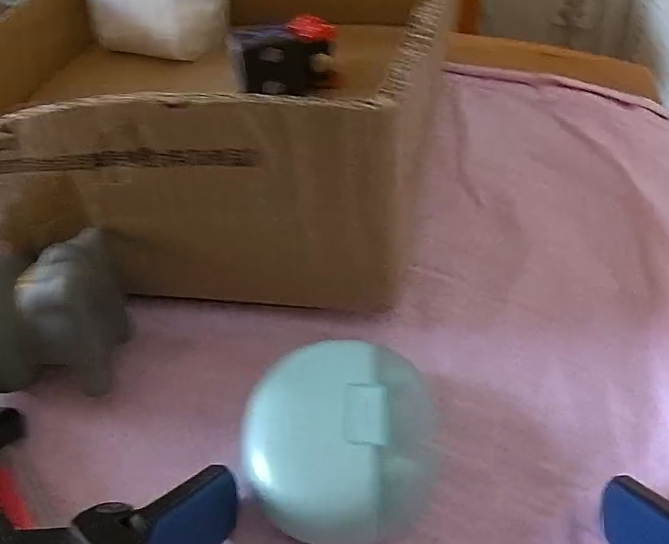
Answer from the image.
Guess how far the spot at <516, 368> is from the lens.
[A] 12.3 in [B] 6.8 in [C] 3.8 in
B

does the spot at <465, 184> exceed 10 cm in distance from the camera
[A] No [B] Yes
B

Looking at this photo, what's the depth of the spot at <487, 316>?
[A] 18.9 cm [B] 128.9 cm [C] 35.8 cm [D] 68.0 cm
A

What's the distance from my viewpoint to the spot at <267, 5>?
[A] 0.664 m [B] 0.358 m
B

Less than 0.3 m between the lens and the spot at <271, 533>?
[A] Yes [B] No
A

